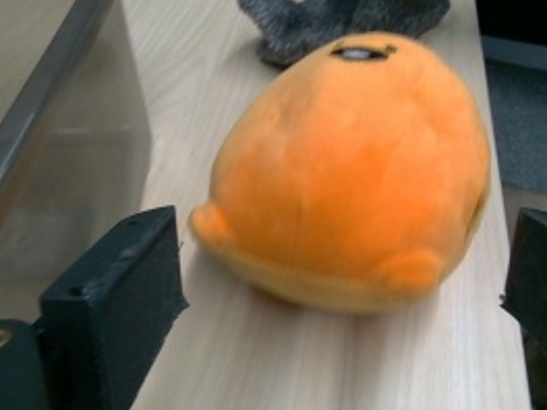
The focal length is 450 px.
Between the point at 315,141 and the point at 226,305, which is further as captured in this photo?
the point at 226,305

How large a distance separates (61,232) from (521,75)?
1608 mm

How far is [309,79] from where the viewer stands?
0.20m

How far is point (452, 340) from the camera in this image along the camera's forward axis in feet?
0.71

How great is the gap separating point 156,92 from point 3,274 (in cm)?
24.9

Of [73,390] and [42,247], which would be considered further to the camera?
[42,247]

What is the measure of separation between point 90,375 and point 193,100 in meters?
0.31

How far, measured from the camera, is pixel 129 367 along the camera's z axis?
7.7 centimetres

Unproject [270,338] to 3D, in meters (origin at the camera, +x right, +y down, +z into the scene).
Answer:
(-0.001, 0.067, 0.226)

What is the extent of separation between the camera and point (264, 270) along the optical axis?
191 millimetres

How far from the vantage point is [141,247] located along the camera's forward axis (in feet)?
0.27

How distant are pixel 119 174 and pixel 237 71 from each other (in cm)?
16.5

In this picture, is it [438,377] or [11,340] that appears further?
[438,377]

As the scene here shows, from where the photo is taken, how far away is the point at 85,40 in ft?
0.57

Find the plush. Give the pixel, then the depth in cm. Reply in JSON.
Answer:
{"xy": [353, 166], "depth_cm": 16.9}

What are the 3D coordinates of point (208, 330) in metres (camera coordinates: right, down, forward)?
(-0.033, 0.064, 0.231)

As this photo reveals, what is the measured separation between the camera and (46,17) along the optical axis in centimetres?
28.0

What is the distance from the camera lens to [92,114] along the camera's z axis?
21.3 cm
